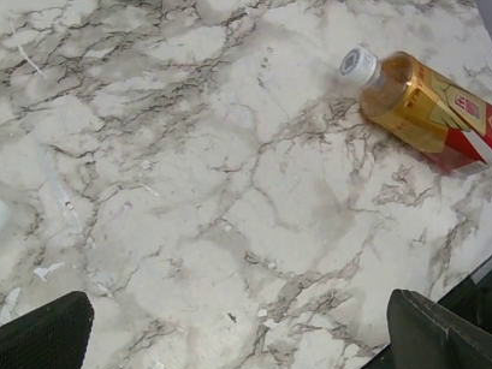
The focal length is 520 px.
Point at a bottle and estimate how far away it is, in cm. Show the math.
Pixel: (433, 114)
Opposite edges: (402, 140), (442, 75)
Apparent size = √((442 − 402)² + (140 − 75)²) = 76 px
Physical size ≈ 6.6 cm
Distance from the camera = focal length × physical size ÷ apparent size = 520 × 6.6 ÷ 76 = 45.2 cm
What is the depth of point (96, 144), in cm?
34.2
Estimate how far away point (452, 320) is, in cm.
11.5
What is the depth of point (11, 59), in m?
0.322
